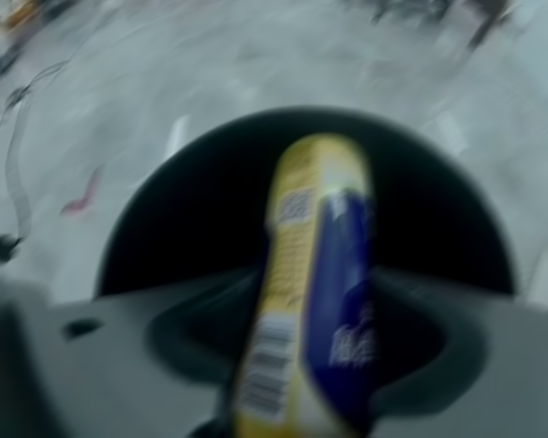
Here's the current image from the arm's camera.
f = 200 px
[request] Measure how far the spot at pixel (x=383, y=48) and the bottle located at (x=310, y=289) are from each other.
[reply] They're about 81.4 cm apart.
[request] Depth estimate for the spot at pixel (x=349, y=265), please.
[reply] It's 8.2 cm away.
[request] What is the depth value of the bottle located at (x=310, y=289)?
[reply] It's about 8.1 cm away.
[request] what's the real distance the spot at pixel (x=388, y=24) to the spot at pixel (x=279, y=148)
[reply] The distance is about 104.6 cm.
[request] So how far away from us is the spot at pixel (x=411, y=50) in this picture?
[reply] Close to 46.0 cm.
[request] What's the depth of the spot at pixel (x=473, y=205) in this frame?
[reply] I'd say 8.4 cm.
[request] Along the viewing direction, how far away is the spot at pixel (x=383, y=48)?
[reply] I'd estimate 46.3 cm.
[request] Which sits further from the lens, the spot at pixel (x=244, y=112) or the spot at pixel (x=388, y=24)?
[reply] The spot at pixel (x=388, y=24), I'd say.
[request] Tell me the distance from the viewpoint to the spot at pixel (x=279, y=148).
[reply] Roughly 11.1 cm.
